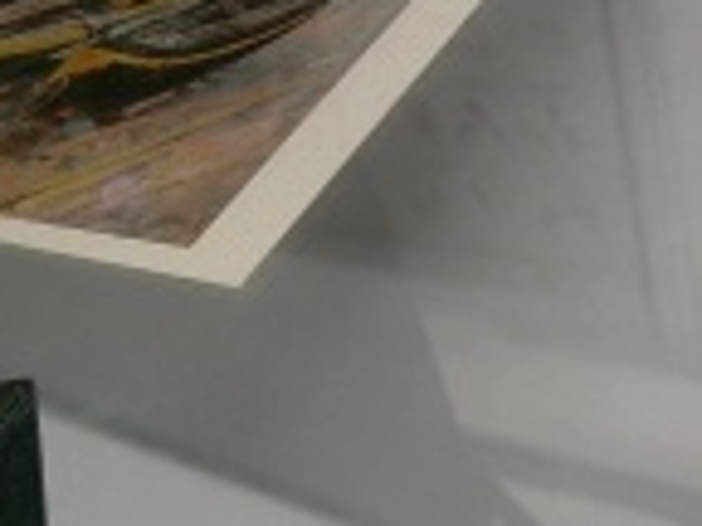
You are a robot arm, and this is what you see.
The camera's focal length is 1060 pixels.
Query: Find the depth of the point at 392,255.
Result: 196mm
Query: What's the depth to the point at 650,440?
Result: 150mm
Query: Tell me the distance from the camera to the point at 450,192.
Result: 199mm
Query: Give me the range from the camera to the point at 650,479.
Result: 146mm
